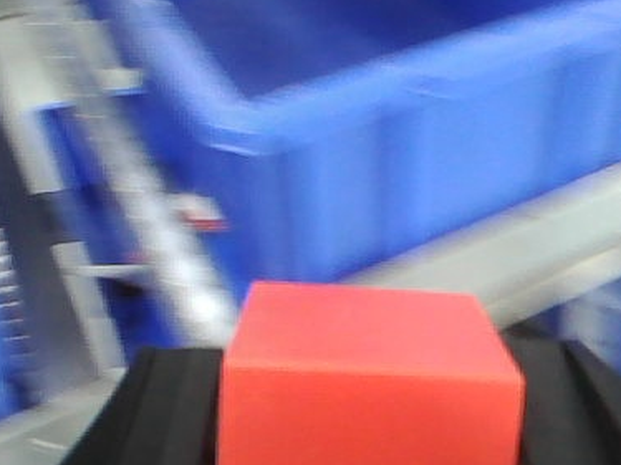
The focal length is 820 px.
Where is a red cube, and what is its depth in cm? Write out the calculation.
Position in the image: (371, 414)
Edge pixels: (218, 439), (516, 452)
Apparent size = √((516 − 218)² + (452 − 439)²) = 298 px
Real size ≈ 3.4 cm
Depth = focal length × real size ÷ apparent size = 820 × 3.4 ÷ 298 = 9.4 cm
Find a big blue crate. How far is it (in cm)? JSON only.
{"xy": [393, 37], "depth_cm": 77.6}
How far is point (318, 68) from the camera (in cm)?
73.9
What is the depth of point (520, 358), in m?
0.11
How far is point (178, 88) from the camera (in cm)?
45.7
